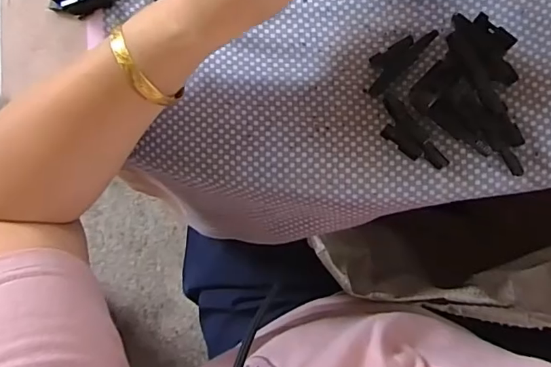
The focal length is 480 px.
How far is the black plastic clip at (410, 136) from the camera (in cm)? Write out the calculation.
Edges: (383, 95), (441, 169)
Real span ≈ 5.9 cm
Apparent span = √((441 − 383)² + (169 − 95)²) = 94 px
Distance = focal length × real span ÷ apparent span = 480 × 5.9 ÷ 94 = 30.1 cm
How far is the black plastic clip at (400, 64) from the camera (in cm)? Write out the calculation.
Edges: (369, 95), (435, 30)
Real span ≈ 5.9 cm
Apparent span = √((435 − 369)² + (95 − 30)²) = 93 px
Distance = focal length × real span ÷ apparent span = 480 × 5.9 ÷ 93 = 30.5 cm
